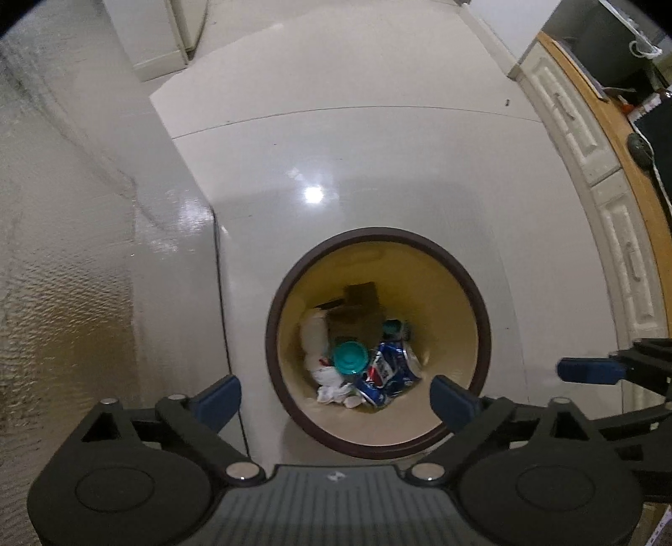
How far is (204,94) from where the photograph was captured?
63.2 cm

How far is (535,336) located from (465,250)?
0.860ft

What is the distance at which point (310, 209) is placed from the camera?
0.606m

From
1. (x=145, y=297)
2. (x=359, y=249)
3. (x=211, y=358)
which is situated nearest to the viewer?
(x=145, y=297)

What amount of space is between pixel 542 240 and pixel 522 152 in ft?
0.892

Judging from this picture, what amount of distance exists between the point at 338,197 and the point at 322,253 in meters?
0.329

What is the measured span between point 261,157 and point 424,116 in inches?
16.87

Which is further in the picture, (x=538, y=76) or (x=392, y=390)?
(x=538, y=76)

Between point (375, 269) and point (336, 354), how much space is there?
139mm

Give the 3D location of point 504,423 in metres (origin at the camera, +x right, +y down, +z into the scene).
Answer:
(0.050, 0.034, 0.078)

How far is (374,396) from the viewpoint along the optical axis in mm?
437

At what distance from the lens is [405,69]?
0.701 metres

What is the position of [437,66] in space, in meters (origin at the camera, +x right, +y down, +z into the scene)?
(0.314, -0.741, 0.718)

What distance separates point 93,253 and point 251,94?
707 millimetres

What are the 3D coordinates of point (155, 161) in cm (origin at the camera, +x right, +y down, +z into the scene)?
(-19.2, -15.4, 26.8)

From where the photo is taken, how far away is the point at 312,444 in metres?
0.542

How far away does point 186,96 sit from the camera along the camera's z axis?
2.057 feet

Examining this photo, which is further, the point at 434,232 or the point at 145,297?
the point at 434,232

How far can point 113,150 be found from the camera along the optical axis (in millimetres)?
174

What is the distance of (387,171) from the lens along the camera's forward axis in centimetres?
63.6

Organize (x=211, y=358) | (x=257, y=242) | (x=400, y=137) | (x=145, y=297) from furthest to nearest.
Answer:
1. (x=400, y=137)
2. (x=257, y=242)
3. (x=211, y=358)
4. (x=145, y=297)

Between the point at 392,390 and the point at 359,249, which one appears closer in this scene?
the point at 359,249

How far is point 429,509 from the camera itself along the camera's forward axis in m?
0.045
